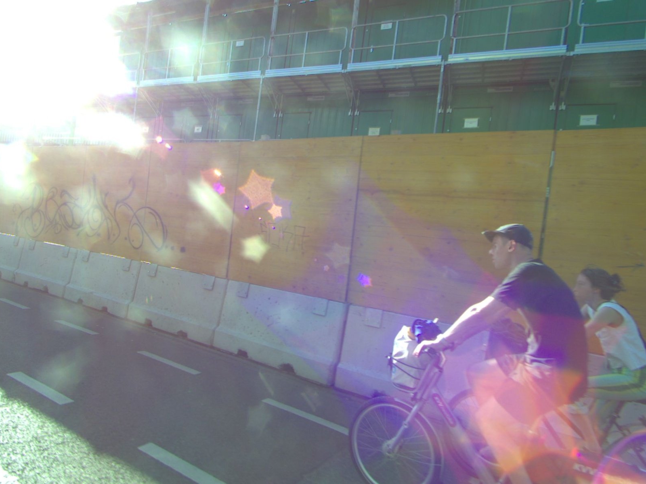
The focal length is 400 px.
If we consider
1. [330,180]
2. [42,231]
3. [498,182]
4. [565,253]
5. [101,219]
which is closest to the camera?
[565,253]

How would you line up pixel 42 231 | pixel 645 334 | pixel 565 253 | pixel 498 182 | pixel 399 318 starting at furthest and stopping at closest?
pixel 42 231 → pixel 399 318 → pixel 498 182 → pixel 565 253 → pixel 645 334

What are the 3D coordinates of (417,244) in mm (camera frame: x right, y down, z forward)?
(1075, 27, 4650)

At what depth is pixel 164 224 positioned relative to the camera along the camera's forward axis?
260 inches

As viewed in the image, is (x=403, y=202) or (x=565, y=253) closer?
(x=565, y=253)

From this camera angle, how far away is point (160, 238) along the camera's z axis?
262 inches

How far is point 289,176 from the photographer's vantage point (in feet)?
17.9

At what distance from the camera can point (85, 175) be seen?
7.71 metres

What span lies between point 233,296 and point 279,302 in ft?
2.74

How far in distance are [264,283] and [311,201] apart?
4.32ft

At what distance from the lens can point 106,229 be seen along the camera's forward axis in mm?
7361

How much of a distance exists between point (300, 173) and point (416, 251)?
1.86 metres

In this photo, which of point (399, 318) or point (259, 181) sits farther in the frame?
point (259, 181)

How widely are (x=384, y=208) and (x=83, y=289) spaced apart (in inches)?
238

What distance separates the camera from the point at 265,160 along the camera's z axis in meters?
5.68

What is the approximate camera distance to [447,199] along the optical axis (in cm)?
452

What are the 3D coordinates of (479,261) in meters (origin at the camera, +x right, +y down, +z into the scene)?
(1.66, 0.20, 4.36)

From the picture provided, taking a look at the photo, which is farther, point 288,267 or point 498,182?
point 288,267

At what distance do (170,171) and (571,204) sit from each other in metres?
5.66

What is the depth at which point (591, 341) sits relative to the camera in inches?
82.6

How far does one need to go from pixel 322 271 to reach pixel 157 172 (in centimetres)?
362

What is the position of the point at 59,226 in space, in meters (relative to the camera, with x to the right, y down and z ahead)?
(-5.55, -0.31, 8.10)

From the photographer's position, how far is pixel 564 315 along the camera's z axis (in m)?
2.17
